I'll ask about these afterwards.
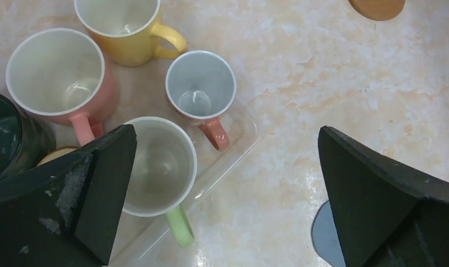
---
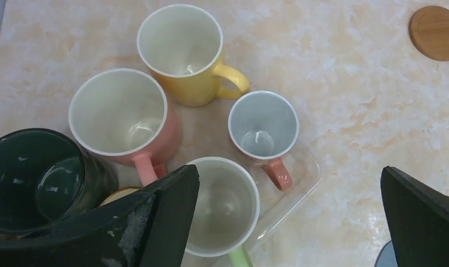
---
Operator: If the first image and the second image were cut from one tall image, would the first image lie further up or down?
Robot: Down.
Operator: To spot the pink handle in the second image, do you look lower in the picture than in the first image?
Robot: Yes.
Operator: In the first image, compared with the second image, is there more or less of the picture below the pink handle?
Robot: More.
